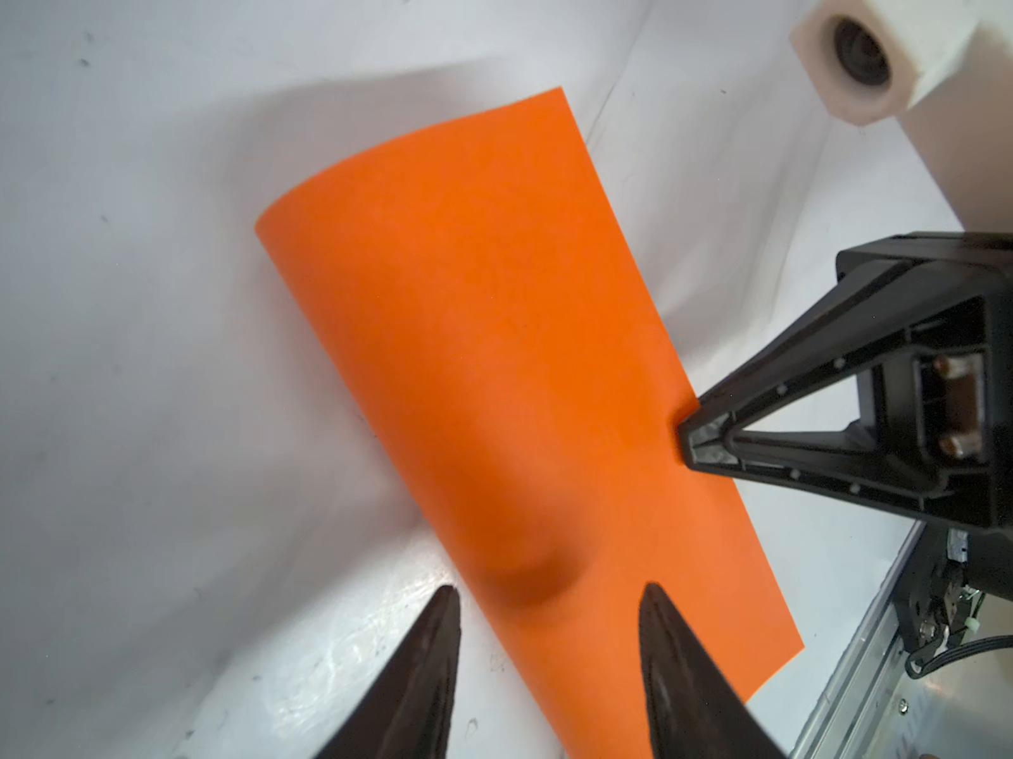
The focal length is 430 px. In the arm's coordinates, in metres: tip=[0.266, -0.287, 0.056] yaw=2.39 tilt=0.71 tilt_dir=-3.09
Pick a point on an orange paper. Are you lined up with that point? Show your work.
Orange paper: at (449, 251)
Where the gripper would land if lowered vertically: (504, 576)
Error right in the image ≈ -0.017 m
Error up in the image ≈ 0.076 m
Image right, in the arm's axes = (cos(yaw), sin(yaw)) = (cos(2.39), sin(2.39)) = (-0.731, 0.683)
Image up, in the arm's axes = (-sin(yaw), cos(yaw)) = (-0.683, -0.731)
Move = error right · image right + error up · image up = -0.017 · (-0.731, 0.683) + 0.076 · (-0.683, -0.731) = (-0.039, -0.067) m
Goal = tip + move = (0.266, -0.287) + (-0.039, -0.067) = (0.227, -0.354) m
Distance to move = √((-0.039)² + (-0.067)²) = 0.078 m
Lined up (within 0.02 m)? 0.078 ≥ 0.02, so no
